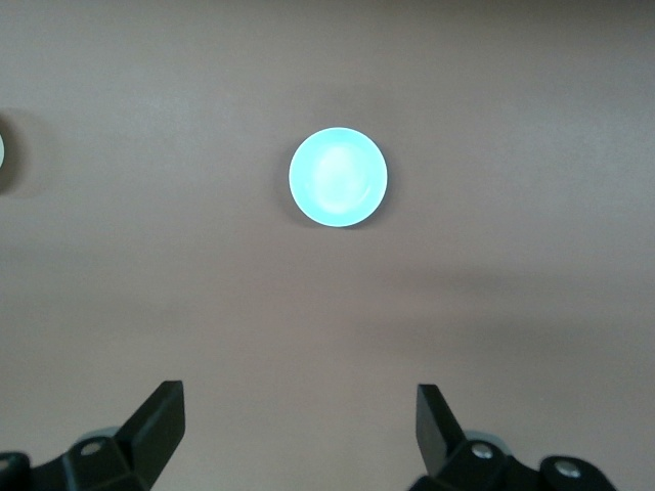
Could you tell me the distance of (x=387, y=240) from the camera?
54.3 centimetres

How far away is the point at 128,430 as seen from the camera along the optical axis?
115 millimetres

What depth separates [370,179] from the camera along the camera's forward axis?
1.688 feet

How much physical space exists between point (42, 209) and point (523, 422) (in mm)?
756

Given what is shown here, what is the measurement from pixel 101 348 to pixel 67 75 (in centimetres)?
38.1

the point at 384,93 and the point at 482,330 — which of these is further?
the point at 482,330

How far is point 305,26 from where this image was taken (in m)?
0.500

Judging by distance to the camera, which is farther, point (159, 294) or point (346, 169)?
point (159, 294)

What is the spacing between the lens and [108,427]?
599 mm

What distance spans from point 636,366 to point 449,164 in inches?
15.72

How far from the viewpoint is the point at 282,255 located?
549 millimetres

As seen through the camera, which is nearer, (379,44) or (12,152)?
(379,44)

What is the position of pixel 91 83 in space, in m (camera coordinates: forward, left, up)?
(0.518, 0.315, 0.216)

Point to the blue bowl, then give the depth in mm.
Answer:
(338, 177), 523 mm

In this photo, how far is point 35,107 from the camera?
52.5 cm

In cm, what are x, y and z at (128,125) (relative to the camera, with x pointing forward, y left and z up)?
(52.6, 27.0, 16.3)

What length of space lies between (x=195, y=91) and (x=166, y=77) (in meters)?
0.043

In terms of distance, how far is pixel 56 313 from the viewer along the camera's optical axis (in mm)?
571
